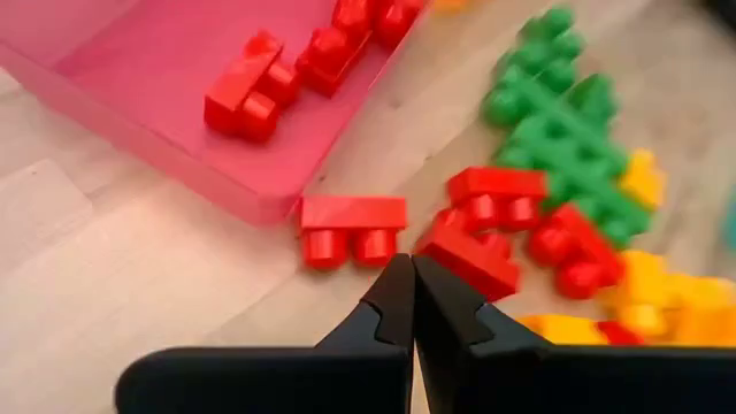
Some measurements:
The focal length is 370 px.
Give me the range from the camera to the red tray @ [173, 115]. 9.2 in
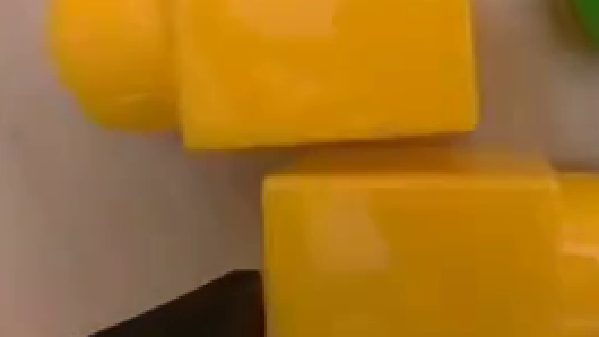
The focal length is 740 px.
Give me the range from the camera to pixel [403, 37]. 3.7 in
